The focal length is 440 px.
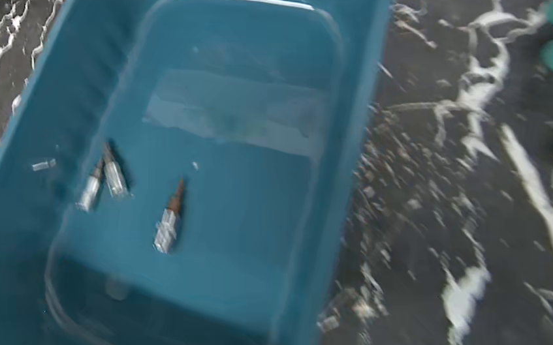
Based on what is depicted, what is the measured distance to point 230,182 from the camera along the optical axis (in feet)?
0.831

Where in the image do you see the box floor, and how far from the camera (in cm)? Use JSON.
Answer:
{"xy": [242, 55], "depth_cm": 27.6}

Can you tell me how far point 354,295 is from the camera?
237 millimetres

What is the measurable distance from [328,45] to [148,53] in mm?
116

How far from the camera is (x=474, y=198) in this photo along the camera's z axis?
0.247 metres

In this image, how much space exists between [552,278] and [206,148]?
0.558 feet

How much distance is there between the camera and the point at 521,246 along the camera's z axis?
24.1cm

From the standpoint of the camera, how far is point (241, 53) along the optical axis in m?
0.277

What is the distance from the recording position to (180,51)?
0.281 meters

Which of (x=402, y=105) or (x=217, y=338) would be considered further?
(x=402, y=105)

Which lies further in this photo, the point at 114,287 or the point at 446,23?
the point at 446,23

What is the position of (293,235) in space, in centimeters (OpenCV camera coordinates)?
(0.6, 3.0, 24.2)

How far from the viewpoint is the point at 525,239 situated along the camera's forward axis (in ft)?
0.792

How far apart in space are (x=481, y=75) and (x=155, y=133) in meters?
0.183

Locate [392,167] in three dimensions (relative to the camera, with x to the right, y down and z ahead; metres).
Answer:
(0.057, -0.004, 0.254)

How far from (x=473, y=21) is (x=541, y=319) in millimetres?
145

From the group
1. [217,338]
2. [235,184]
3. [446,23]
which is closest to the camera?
[217,338]

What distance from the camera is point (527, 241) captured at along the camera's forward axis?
0.791ft
